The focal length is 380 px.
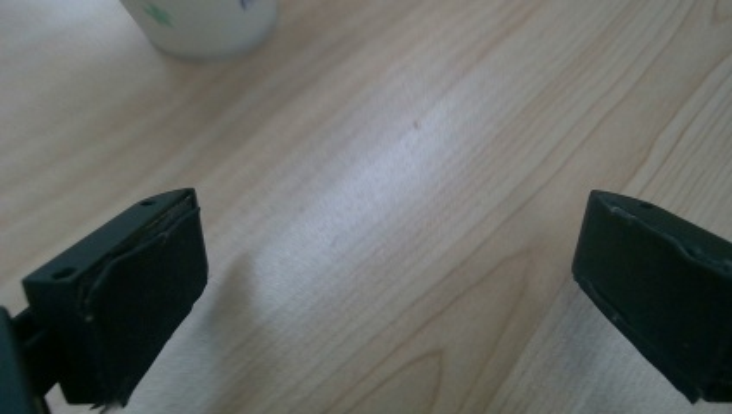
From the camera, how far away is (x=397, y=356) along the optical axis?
0.098 meters

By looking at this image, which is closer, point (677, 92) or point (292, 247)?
point (292, 247)

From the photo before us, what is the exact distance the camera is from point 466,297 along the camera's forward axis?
0.105 metres

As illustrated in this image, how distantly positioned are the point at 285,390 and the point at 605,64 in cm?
15.9

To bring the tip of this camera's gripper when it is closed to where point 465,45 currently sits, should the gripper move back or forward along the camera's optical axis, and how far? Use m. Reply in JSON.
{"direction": "forward", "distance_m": 0.032}

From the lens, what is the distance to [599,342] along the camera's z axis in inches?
3.98

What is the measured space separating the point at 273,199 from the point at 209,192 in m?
0.020

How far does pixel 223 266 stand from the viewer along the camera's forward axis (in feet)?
0.352

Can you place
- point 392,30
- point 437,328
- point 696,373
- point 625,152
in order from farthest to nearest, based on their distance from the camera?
point 392,30
point 625,152
point 437,328
point 696,373

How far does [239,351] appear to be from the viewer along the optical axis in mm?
98

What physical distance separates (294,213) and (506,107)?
0.083 m

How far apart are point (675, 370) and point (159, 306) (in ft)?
0.312

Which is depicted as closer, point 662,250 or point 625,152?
point 662,250

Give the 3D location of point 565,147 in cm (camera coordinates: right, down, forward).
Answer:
(6.8, -2.0, 12.7)

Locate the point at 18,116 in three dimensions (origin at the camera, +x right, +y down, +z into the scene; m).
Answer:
(-0.119, -0.031, 0.127)

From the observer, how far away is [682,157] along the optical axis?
12.6cm

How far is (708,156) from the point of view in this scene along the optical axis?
127 millimetres

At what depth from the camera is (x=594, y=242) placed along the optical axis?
0.274 ft

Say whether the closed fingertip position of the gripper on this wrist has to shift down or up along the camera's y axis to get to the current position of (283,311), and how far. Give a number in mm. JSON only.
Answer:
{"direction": "down", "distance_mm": 21}

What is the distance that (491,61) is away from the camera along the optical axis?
14.2cm

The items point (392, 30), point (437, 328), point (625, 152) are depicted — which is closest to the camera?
point (437, 328)

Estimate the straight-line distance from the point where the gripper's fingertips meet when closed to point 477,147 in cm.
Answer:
4.1

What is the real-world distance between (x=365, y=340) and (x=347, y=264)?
0.021 meters

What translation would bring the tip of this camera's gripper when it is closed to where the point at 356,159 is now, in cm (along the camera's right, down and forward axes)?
(-1.3, -2.3, 1.0)

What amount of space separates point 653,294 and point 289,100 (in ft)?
0.380

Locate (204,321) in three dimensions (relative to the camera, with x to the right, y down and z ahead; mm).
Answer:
(-44, 31, 101)

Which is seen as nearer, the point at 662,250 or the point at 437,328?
the point at 662,250
